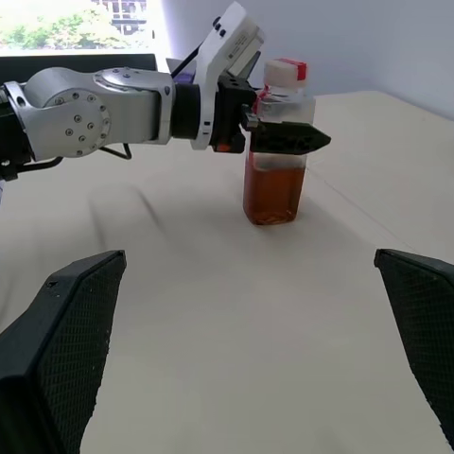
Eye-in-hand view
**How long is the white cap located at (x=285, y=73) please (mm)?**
36mm

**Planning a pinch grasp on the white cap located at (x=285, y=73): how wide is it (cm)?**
2.5cm

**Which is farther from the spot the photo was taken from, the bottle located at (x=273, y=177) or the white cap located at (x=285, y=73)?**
the bottle

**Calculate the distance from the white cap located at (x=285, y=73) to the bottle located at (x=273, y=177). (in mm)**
98mm

